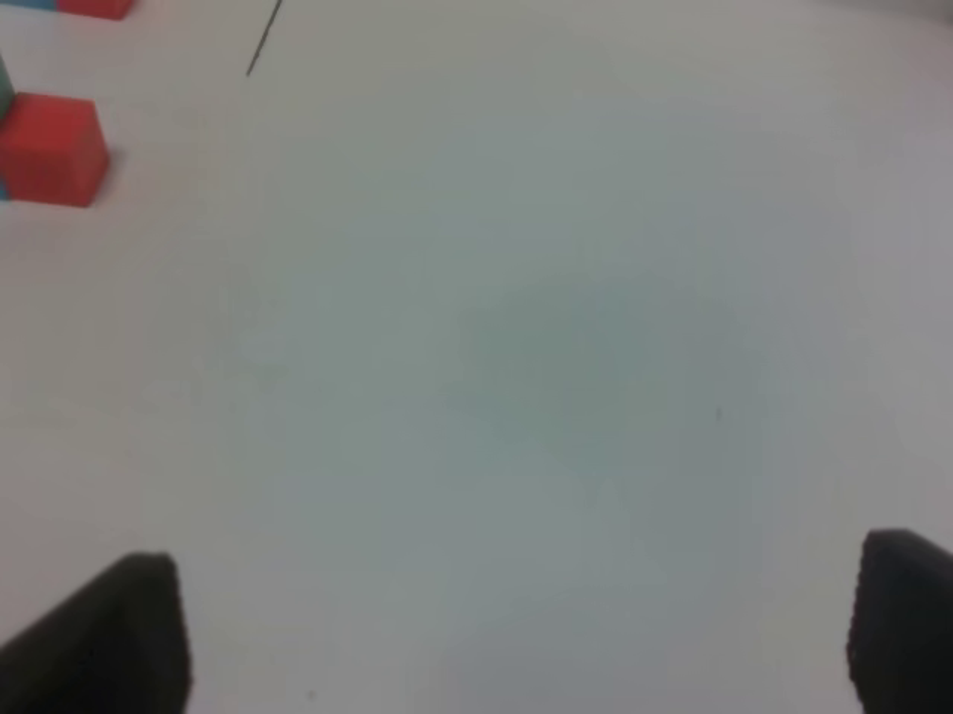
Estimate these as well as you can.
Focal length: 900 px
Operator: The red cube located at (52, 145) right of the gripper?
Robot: No.
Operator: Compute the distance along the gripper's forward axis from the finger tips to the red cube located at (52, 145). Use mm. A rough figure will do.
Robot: Something like 366 mm.
